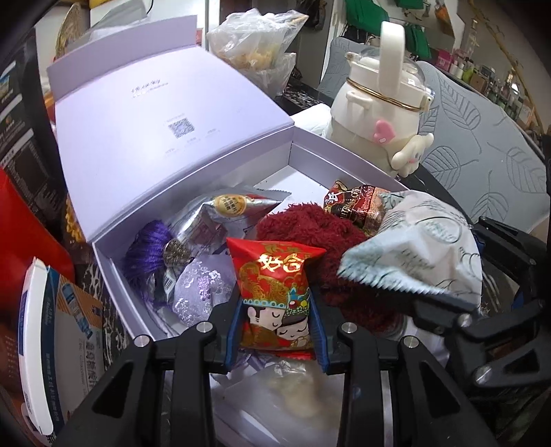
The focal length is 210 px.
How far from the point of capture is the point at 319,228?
123 mm

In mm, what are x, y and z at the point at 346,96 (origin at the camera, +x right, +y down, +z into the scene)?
(64, -122, 152)

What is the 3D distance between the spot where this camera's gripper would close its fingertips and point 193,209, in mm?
74

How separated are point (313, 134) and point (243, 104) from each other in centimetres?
7.9

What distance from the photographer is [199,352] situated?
0.063 m

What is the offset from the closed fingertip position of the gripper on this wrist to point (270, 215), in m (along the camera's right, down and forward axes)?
(-0.002, -0.046, 0.008)

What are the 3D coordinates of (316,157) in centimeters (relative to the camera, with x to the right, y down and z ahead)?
(4.5, -8.0, 21.1)

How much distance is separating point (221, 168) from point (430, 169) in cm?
42.5

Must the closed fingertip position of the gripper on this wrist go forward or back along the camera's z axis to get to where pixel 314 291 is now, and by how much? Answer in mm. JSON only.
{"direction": "back", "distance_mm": 28}

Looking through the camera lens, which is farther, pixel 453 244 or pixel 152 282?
pixel 152 282

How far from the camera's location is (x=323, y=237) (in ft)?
0.389

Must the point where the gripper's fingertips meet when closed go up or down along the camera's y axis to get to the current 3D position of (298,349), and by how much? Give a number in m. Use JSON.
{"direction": "down", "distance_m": 0.027}

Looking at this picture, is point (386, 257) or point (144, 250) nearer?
point (386, 257)

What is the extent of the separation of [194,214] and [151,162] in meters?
0.059

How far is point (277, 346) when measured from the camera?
0.309 ft

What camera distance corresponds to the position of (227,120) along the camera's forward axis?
0.565ft

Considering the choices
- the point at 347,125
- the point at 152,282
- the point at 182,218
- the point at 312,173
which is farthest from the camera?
the point at 312,173

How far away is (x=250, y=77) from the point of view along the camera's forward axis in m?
0.281

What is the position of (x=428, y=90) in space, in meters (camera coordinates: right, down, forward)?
(0.146, -0.135, 0.125)

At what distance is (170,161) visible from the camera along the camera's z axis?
142 millimetres

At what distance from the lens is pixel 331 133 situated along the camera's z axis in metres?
0.201

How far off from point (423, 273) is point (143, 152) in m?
0.199

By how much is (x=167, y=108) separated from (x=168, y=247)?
135mm

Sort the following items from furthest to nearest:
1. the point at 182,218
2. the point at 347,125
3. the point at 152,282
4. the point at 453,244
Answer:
the point at 347,125 > the point at 182,218 > the point at 152,282 > the point at 453,244

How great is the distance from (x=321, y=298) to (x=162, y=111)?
200 mm

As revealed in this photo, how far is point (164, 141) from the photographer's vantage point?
0.474ft

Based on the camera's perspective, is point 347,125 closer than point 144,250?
No
